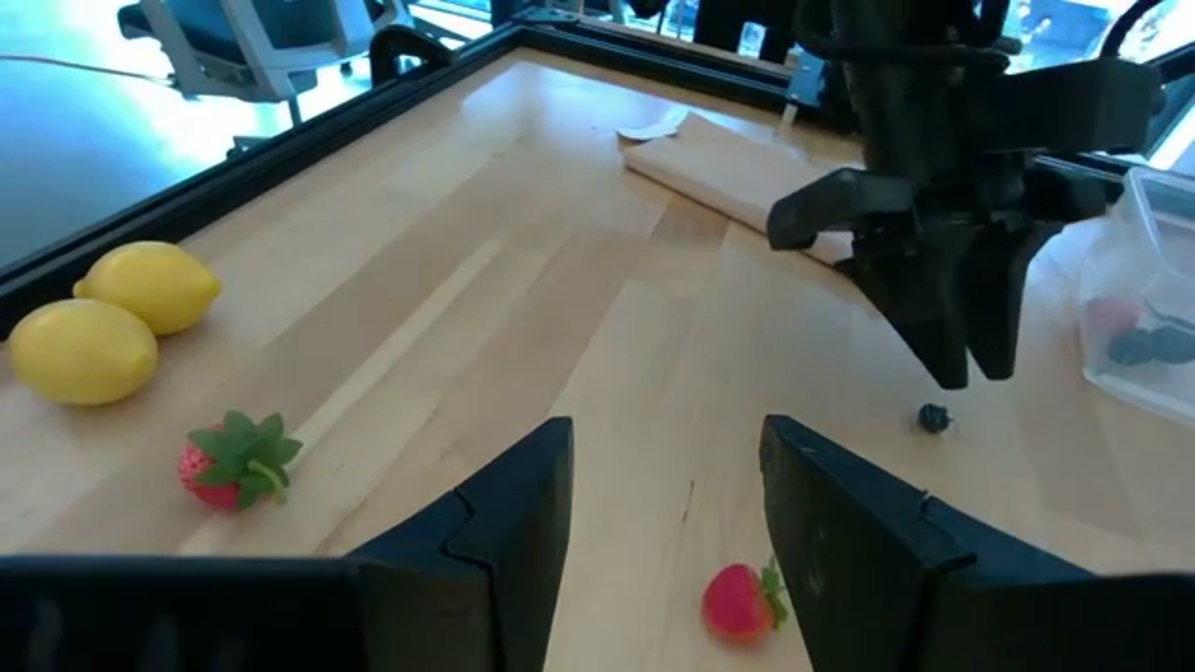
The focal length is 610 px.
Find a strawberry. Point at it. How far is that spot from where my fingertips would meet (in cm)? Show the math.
Where the fingertips would meet: at (659, 448), depth ≈ 11.0 cm
Strawberry: at (238, 450), depth ≈ 22.1 cm
Ahead = object depth − fingertip depth = 22.1 − 11.0 = 11.1 cm
Right of the fingertips ≈ -14.4 cm
Down from the fingertips ≈ 2.1 cm
Total distance = √(ahead² + right² + down²) = √(11.1² + (-14.4)² + 2.1²) = 18.3 cm
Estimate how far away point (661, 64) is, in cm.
65.7
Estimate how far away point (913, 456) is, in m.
0.31
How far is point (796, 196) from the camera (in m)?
0.28
